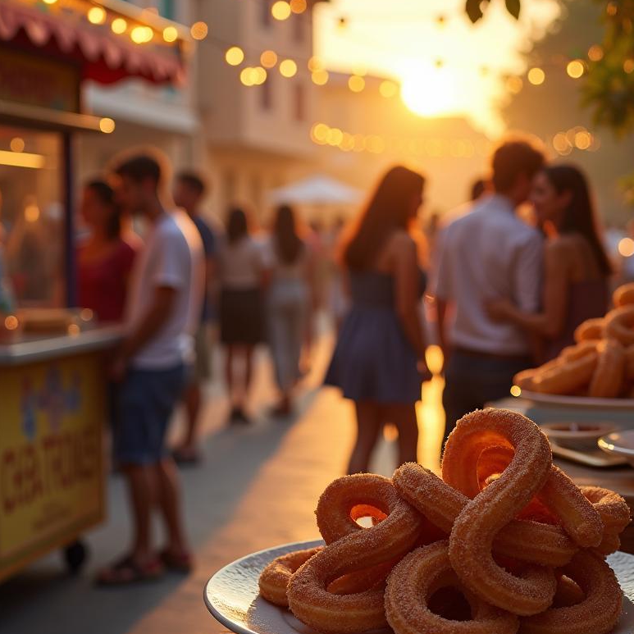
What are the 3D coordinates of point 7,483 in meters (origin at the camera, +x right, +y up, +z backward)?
(-1.49, -0.80, -5.55)

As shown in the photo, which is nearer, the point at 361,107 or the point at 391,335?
the point at 391,335

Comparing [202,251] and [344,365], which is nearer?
[344,365]

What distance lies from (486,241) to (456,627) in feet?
13.2

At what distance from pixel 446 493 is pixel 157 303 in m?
4.52

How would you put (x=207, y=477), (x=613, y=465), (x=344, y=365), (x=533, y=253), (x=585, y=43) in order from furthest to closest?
(x=585, y=43) → (x=207, y=477) → (x=344, y=365) → (x=533, y=253) → (x=613, y=465)

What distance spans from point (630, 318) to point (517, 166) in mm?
2488

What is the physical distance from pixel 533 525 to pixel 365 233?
441 centimetres

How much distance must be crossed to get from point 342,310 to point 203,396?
3.27 meters

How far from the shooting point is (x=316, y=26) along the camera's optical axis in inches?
1319

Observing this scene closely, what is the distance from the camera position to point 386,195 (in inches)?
227

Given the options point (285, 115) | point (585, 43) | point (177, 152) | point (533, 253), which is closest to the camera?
point (533, 253)

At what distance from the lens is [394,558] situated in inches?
58.8

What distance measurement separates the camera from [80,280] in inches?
280

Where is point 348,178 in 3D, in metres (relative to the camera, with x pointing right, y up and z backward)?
(1.42, 6.30, -52.23)

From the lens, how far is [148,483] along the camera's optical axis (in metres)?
6.00

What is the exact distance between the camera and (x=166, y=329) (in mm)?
5992

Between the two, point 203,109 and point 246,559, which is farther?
point 203,109

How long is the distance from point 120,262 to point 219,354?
1055 centimetres

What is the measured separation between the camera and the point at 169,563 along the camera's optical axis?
6.21 meters

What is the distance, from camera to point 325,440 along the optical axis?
33.0 feet

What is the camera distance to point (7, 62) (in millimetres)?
5655

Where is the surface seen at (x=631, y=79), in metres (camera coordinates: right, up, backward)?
(2.02, 1.53, -7.37)
